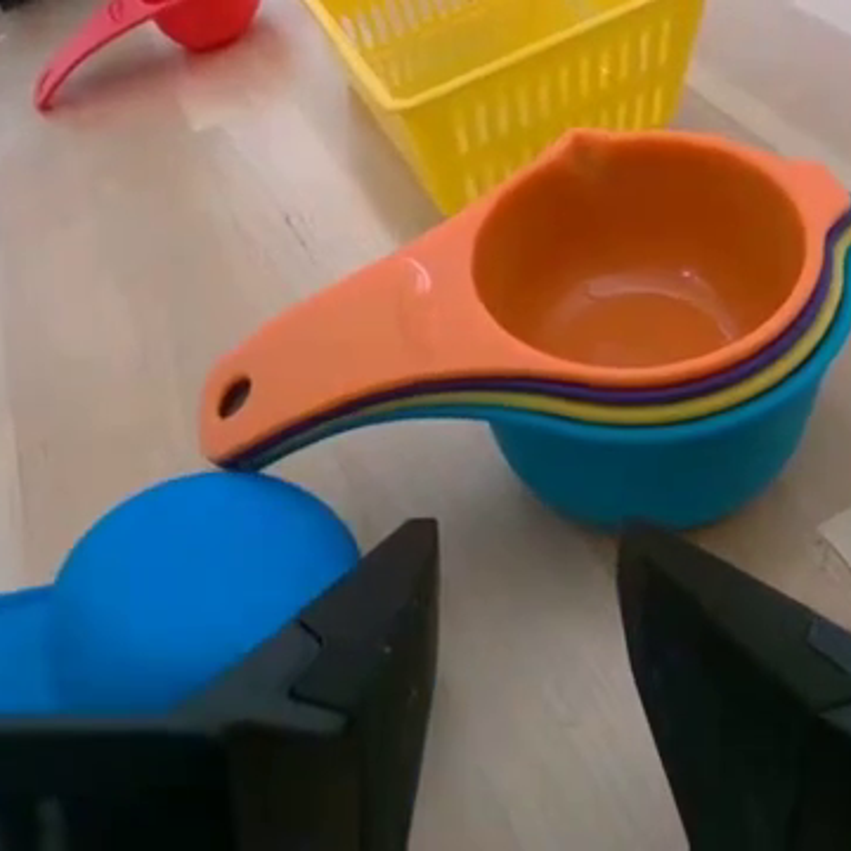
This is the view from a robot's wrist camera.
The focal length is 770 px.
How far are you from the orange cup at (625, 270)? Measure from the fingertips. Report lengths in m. About 0.105 m
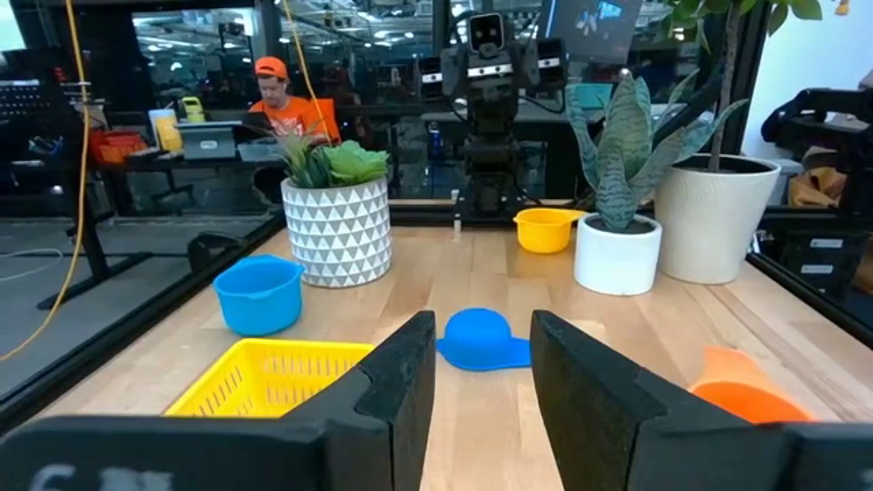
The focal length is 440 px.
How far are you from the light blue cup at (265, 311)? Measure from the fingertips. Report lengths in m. About 0.376 m
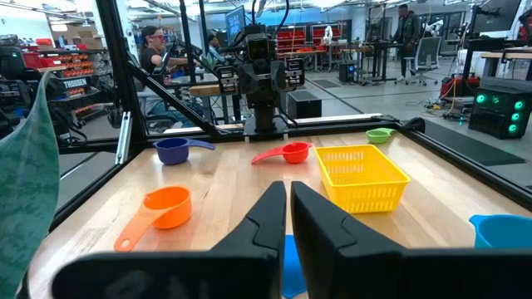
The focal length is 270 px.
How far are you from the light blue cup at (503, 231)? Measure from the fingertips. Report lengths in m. About 0.316 m
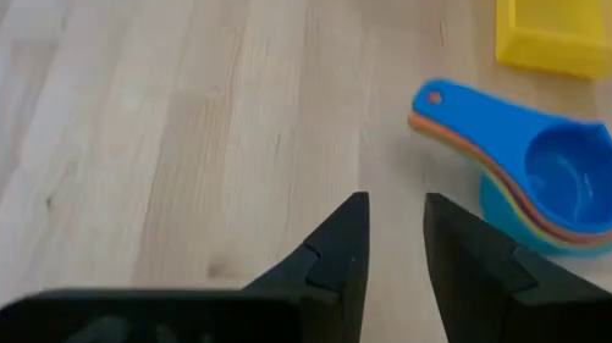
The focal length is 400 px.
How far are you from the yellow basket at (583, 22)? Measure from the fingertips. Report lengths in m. About 0.316 m
